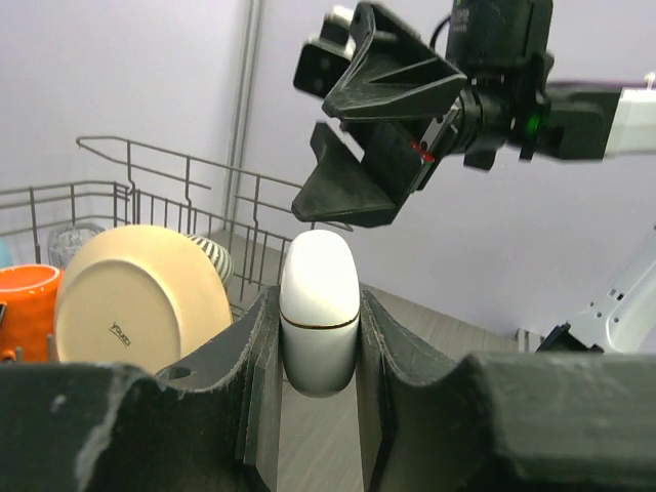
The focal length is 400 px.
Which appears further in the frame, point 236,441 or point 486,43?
point 486,43

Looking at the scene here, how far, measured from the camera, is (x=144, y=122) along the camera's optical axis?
72.7 cm

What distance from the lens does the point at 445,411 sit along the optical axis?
0.043m

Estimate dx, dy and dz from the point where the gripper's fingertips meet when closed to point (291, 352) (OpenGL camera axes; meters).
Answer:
(-0.007, -0.011, 0.036)

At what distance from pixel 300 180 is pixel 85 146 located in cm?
45.4

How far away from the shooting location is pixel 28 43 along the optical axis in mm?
528

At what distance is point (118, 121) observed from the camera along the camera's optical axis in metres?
0.681

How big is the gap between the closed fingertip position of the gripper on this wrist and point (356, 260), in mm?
763

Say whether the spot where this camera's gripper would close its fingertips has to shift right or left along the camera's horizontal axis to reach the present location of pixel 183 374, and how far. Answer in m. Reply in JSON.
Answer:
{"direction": "left", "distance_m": 0.023}

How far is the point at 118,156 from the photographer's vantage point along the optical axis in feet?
2.296

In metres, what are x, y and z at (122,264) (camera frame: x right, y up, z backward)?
(-0.170, -0.014, -0.330)

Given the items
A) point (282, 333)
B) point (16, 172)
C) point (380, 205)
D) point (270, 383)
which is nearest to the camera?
point (270, 383)

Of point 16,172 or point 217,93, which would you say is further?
point 217,93

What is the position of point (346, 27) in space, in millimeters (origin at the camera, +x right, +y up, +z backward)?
(14, 171, -310)

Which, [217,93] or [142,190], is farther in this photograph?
[217,93]

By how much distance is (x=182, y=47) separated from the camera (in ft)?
2.457

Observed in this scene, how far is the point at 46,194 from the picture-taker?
0.599m

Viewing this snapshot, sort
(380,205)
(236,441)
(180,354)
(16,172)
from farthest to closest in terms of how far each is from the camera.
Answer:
(16,172)
(180,354)
(380,205)
(236,441)

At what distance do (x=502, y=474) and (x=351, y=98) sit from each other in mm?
185

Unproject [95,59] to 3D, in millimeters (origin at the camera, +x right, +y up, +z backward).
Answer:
(-359, 290, -613)

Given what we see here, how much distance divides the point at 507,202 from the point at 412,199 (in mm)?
181

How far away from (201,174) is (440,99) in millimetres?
780

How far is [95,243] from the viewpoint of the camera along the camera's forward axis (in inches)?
14.07

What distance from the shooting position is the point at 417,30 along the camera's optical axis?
0.752 meters

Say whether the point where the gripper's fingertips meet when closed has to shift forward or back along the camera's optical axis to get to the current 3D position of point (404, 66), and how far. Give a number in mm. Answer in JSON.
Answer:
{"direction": "forward", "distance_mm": 91}

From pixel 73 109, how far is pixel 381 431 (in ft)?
2.338

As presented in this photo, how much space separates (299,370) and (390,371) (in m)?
0.048
